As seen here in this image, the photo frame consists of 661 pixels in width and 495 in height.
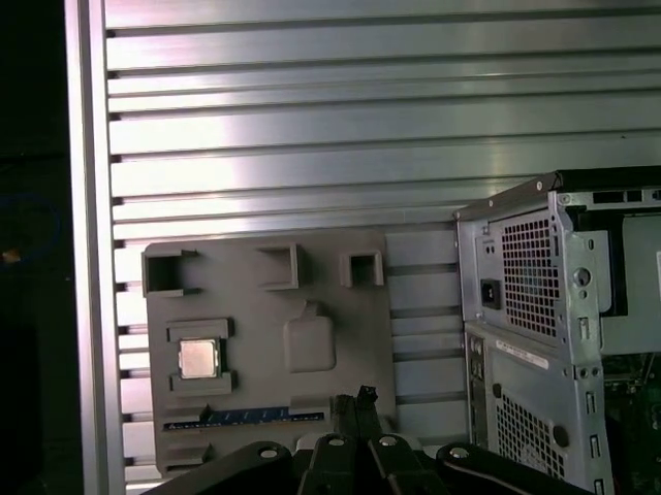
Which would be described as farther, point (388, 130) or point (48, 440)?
point (48, 440)

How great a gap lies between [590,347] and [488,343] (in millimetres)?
112

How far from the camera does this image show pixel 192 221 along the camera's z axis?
382 mm

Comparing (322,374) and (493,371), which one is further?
(322,374)

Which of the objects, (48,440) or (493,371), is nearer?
(493,371)

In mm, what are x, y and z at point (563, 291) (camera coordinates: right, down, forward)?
(123, 20, 213)

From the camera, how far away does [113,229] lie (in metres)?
0.38

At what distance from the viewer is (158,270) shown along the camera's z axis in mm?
351

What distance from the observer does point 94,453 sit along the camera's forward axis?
0.37 m

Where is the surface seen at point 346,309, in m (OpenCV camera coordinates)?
(0.016, 0.052, 0.374)

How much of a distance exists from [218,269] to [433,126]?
0.793 feet

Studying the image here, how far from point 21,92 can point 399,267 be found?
1.42 meters

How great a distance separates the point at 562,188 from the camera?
0.21 metres

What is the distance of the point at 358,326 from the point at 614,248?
21.4 centimetres

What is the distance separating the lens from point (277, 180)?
15.11 inches

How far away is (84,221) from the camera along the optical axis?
1.241ft

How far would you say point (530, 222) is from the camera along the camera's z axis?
273mm
